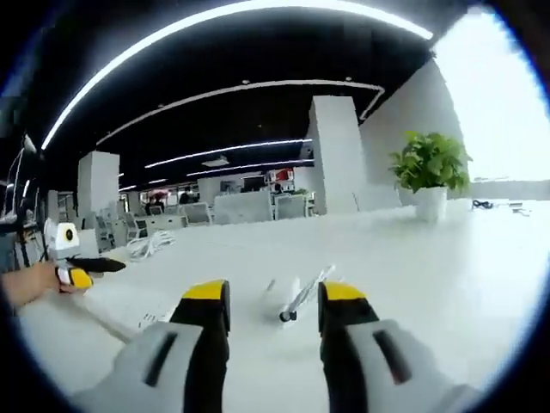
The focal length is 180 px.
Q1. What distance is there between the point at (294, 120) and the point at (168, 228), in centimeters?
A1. It's about 362.3 cm.

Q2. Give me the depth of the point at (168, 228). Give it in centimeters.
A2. Estimated at 250.6 cm.

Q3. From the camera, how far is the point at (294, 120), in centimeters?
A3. It's roughly 409.3 cm from the lens.

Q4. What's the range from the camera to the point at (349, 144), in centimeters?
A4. The depth is 300.2 cm.

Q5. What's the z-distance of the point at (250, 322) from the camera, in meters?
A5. I'd say 0.182 m.

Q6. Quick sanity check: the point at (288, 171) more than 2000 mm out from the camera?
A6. yep

